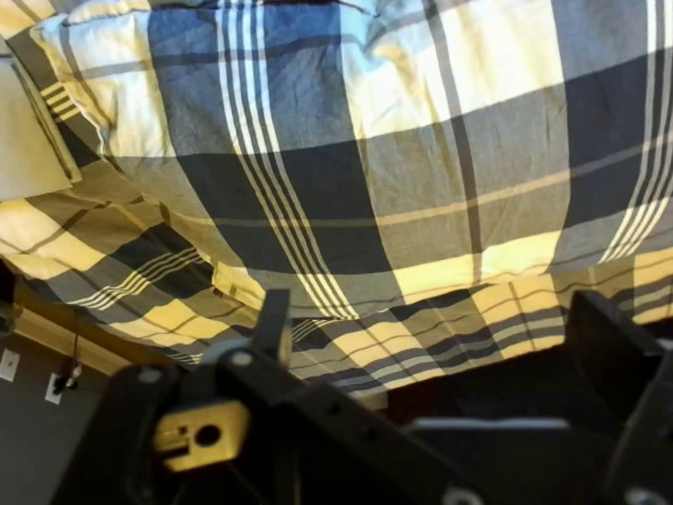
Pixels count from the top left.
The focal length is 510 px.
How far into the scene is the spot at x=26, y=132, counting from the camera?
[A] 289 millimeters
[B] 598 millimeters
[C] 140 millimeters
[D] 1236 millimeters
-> [B]
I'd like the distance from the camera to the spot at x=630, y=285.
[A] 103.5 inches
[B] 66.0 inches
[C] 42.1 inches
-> [C]
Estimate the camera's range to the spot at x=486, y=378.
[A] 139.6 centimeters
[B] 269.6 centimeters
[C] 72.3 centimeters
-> [A]
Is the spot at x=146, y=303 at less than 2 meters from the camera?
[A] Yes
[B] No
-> [A]
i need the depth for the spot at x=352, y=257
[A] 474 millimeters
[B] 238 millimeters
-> [A]
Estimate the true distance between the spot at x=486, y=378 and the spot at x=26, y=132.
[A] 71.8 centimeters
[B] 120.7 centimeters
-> [B]
